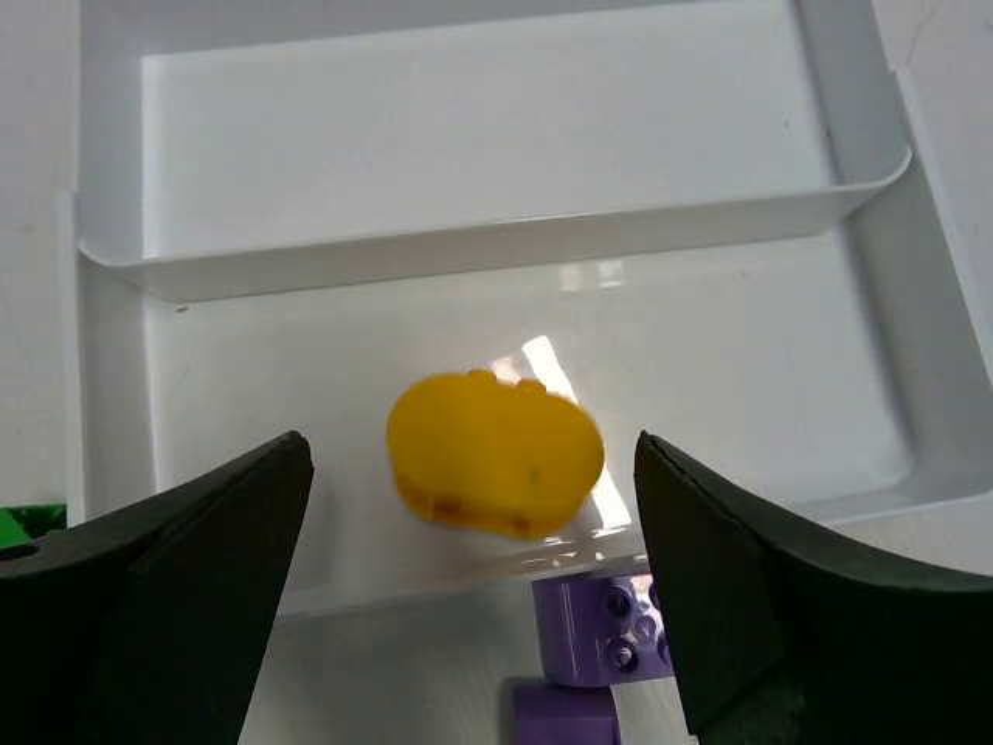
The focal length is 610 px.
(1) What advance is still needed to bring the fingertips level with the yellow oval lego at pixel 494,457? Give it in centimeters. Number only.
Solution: 1.5
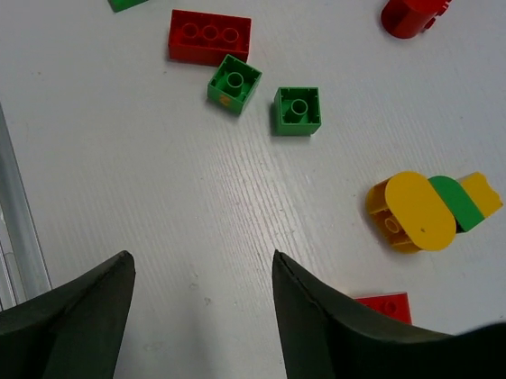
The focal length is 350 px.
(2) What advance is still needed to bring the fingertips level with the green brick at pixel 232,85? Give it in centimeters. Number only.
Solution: 17.1
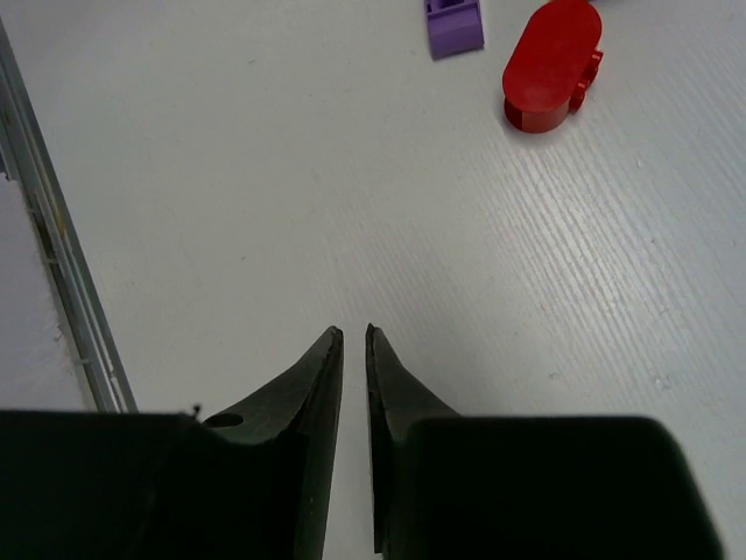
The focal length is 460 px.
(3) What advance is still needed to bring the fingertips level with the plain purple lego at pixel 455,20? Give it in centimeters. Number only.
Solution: 21.1
